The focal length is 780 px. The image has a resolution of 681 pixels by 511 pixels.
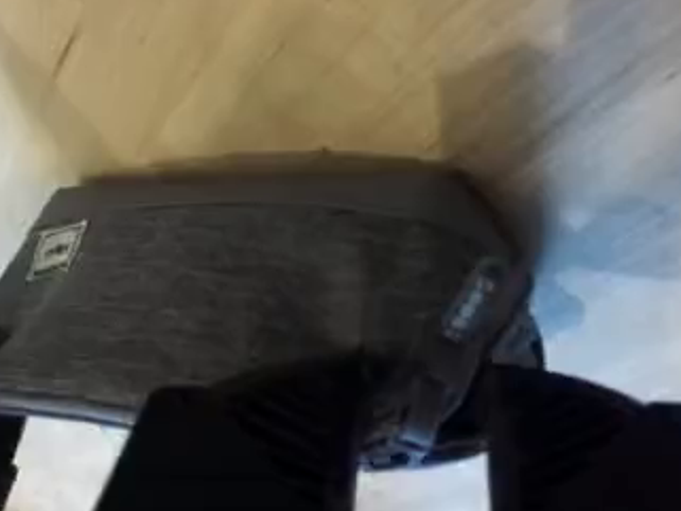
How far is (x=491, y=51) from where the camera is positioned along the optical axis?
0.695ft

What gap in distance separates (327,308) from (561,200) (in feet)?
0.26

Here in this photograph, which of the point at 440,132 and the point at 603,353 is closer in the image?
the point at 440,132

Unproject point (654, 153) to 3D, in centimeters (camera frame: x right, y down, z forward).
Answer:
(8.5, -2.8, 20.5)

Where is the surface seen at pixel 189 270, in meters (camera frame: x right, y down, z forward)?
(-0.048, 0.005, 0.258)

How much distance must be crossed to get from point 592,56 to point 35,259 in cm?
22.5

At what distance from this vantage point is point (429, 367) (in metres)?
0.21

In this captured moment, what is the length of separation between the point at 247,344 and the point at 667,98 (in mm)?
135

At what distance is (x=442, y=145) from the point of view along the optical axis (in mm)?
242

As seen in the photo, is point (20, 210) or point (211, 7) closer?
point (211, 7)

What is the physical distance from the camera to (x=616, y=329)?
25.3 cm

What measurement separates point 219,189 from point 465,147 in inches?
3.52

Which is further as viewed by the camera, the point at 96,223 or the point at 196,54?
the point at 96,223

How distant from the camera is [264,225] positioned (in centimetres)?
25.1

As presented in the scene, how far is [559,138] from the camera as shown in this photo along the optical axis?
0.22 m

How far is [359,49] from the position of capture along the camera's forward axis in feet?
0.77

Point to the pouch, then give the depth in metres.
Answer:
(238, 316), 0.236 metres

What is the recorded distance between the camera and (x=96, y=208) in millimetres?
311
